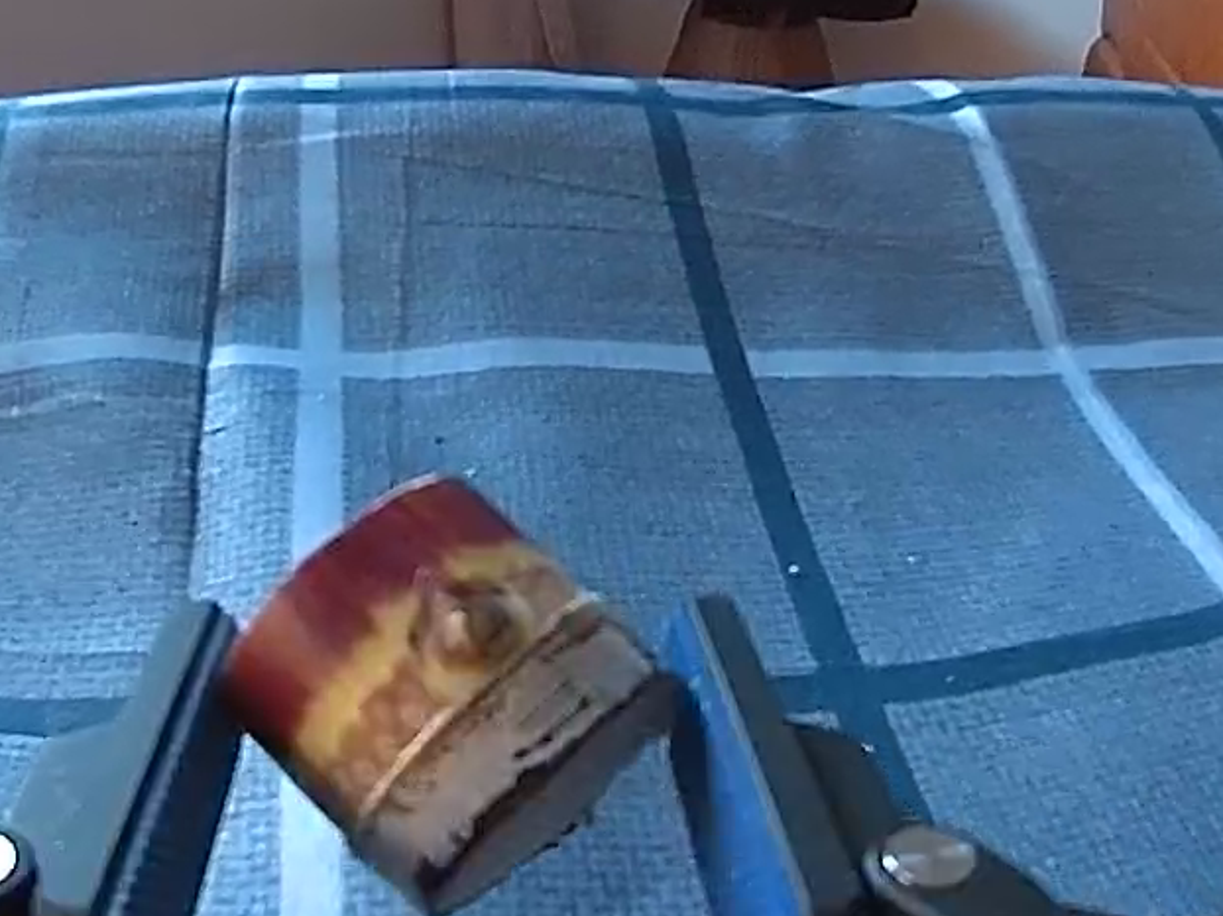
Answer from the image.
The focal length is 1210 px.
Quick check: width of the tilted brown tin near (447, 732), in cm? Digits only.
3.3
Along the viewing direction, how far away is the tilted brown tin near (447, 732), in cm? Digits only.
9.3
